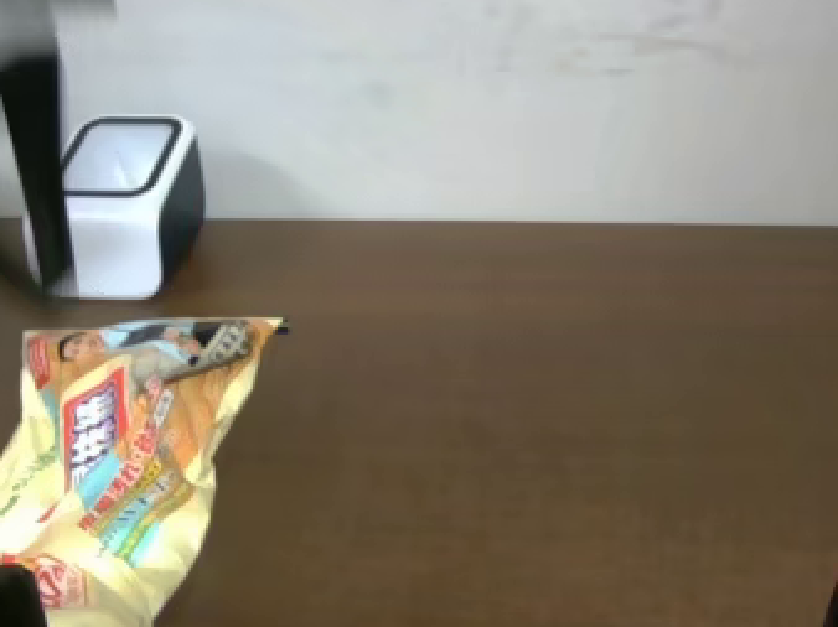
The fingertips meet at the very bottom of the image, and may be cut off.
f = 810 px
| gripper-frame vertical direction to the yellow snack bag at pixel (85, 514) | down |
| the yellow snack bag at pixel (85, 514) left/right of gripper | left |
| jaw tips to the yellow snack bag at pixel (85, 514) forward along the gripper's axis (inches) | 7 |
